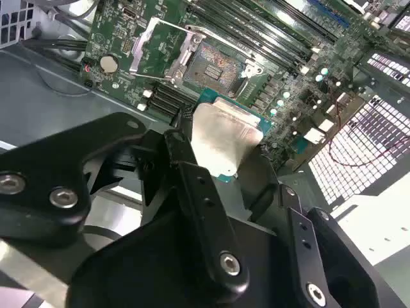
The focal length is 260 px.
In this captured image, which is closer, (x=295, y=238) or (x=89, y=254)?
(x=89, y=254)

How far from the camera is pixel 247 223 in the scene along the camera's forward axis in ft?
0.295

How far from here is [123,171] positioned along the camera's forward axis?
0.101 m

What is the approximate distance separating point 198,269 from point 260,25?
0.276 metres

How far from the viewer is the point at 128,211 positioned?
0.407m

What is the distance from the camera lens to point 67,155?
2.86 inches

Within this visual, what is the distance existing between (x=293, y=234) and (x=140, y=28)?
0.899 feet

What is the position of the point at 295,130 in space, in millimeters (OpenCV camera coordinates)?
(125, -30, 347)

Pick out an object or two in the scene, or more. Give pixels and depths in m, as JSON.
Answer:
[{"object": "cpu cover", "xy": [152, 47], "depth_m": 0.291}]

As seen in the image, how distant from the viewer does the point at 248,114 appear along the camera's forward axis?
14.1 cm

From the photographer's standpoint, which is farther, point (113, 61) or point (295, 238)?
point (113, 61)

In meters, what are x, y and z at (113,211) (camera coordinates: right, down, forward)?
(-0.140, 0.090, 0.391)

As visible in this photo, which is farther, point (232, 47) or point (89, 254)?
point (232, 47)

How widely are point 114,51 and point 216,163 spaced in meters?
0.216

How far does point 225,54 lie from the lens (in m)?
0.290

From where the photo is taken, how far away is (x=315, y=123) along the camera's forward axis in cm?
32.3

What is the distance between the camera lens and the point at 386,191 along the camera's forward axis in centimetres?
22.4

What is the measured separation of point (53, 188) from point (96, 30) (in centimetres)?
27.7
